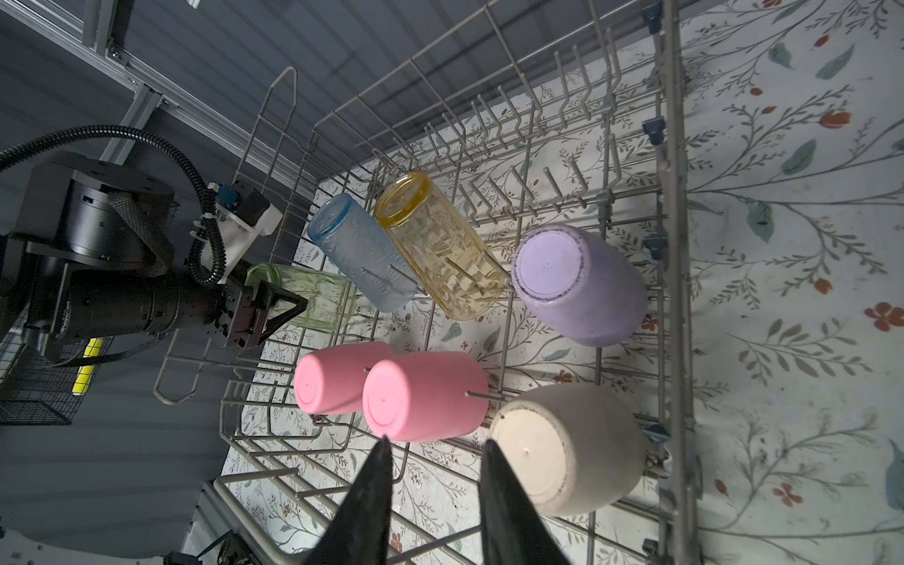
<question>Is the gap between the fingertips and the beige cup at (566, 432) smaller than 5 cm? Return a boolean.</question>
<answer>False</answer>
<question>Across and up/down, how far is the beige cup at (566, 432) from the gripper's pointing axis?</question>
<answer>Right 6.7 cm and down 5.4 cm</answer>
